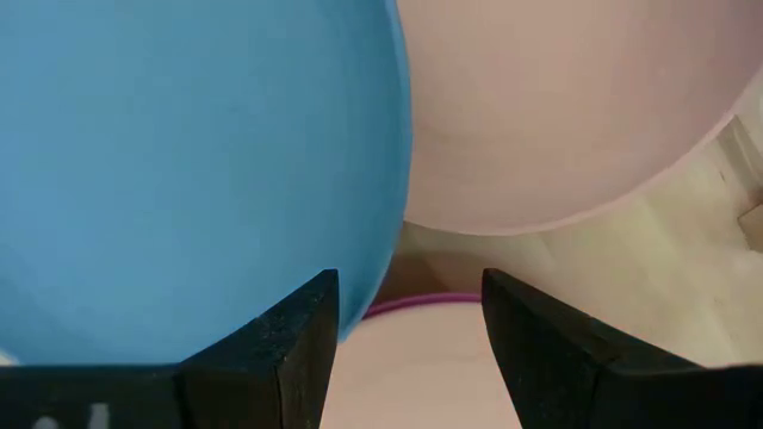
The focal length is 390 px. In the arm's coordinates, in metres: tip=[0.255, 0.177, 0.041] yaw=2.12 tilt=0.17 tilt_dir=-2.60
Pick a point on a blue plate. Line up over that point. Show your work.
Blue plate: pixel (205, 114)
Spot straight below the gripper: (403, 237)
Error right in the picture ≈ -0.076 m
Error up in the picture ≈ 0.050 m
Picture right, in the arm's axes = (cos(yaw), sin(yaw)) = (cos(2.12), sin(2.12)) = (-0.522, 0.853)
Picture up, in the arm's axes = (-sin(yaw), cos(yaw)) = (-0.853, -0.522)
Move = error right × picture right + error up × picture up = -0.076 × (-0.522, 0.853) + 0.050 × (-0.853, -0.522) = (-0.003, -0.091) m
Target = tip + move = (0.255, 0.177) + (-0.003, -0.091) = (0.252, 0.086) m
Distance to move = √((-0.003)² + (-0.091)²) = 0.091 m
Lined up already (within 0.02 m)? 0.091 ≥ 0.02, so no
